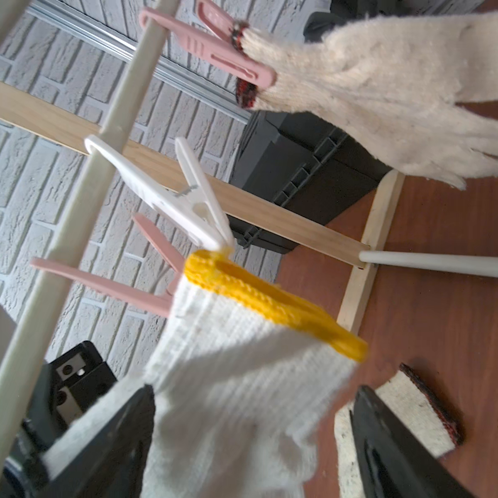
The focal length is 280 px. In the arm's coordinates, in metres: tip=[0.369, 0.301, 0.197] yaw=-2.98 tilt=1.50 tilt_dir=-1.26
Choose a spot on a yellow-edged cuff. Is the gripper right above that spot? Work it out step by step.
Yellow-edged cuff: at (249, 345)
Going straight down, the gripper lands at: (255, 403)
Error right in the image ≈ 0.018 m (measured in the arm's xy plane; from this camera angle, the point appears left of the landing spot)
Error up in the image ≈ 0.007 m
Image right, in the arm's axes = (cos(yaw), sin(yaw)) = (cos(-2.98), sin(-2.98)) = (-0.987, -0.161)
Image up, in the arm's axes = (-sin(yaw), cos(yaw)) = (0.161, -0.987)
Move = error right × image right + error up × image up = 0.018 × (-0.987, -0.161) + 0.007 × (0.161, -0.987) = (-0.017, -0.010) m
New position = tip + move = (0.369, 0.301) + (-0.017, -0.010) = (0.352, 0.291) m
Length of the move = √((-0.017)² + (-0.010)²) = 0.01972 m
Lined up (within 0.02 m)? 0.01972 < 0.02, so yes
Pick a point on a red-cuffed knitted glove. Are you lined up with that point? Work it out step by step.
Red-cuffed knitted glove: at (387, 86)
Going straight down, the gripper lands at: (255, 403)
Error right in the image ≈ 0.095 m
Error up in the image ≈ 0.100 m
Image right, in the arm's axes = (cos(yaw), sin(yaw)) = (cos(-2.98), sin(-2.98)) = (-0.987, -0.161)
Image up, in the arm's axes = (-sin(yaw), cos(yaw)) = (0.161, -0.987)
Move = error right × image right + error up × image up = 0.095 × (-0.987, -0.161) + 0.100 × (0.161, -0.987) = (-0.078, -0.114) m
New position = tip + move = (0.369, 0.301) + (-0.078, -0.114) = (0.291, 0.187) m
Length of the move = √((-0.078)² + (-0.114)²) = 0.138 m
Lined up (within 0.02 m)? 0.138 ≥ 0.02, so no
